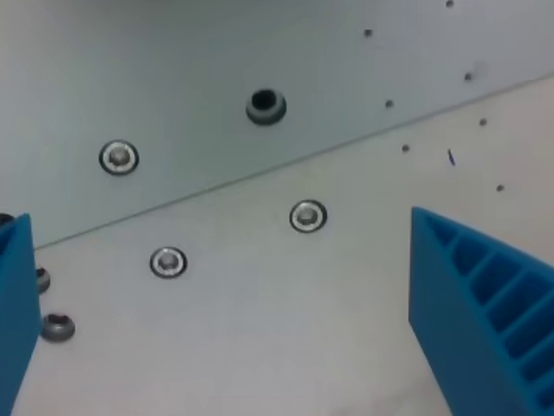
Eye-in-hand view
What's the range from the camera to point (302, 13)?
Somewhere near 0.41 meters.
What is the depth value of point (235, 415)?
Depth: 0.51 meters.
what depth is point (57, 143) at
0.42 meters from the camera.
